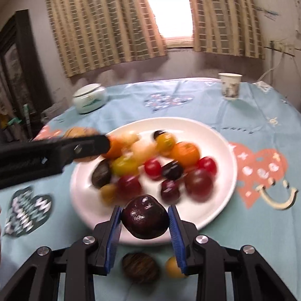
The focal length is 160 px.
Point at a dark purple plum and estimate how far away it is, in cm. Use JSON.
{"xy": [145, 217], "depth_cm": 10.6}
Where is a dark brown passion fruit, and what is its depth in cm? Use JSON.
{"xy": [139, 268], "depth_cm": 14.3}
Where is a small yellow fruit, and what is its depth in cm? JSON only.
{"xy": [172, 267], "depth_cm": 13.9}
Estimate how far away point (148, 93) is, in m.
0.545
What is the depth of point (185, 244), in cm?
7.4
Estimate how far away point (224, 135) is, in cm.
29.8
